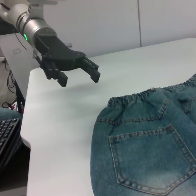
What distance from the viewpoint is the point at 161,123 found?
45.8cm

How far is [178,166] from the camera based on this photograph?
0.373 meters

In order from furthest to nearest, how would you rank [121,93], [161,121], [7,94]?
[7,94] > [121,93] > [161,121]

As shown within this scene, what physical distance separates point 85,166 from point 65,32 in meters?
0.530

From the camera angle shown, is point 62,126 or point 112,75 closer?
point 62,126

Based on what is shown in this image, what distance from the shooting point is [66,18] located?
789 mm

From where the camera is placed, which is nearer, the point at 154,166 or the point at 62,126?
the point at 154,166

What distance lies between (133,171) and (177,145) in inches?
3.45

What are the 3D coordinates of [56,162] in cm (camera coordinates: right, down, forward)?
(-6.9, 10.8, 41.5)

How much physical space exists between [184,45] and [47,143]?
0.578 metres

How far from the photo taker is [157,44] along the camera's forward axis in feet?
2.850

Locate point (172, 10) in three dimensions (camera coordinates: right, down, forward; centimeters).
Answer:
(24.9, -29.2, 83.0)

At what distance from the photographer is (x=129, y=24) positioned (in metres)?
0.829

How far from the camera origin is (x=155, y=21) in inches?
32.97

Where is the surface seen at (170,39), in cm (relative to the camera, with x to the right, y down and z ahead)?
(25.8, -20.7, 87.8)

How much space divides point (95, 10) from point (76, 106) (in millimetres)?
373

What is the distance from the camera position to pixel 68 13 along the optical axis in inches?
30.78

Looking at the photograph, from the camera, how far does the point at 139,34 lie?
851mm

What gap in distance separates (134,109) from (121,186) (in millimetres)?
191

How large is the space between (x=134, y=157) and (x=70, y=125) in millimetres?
160

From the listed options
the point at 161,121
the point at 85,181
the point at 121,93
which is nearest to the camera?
the point at 85,181

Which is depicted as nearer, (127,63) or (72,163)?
(72,163)

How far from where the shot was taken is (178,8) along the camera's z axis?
0.830 meters
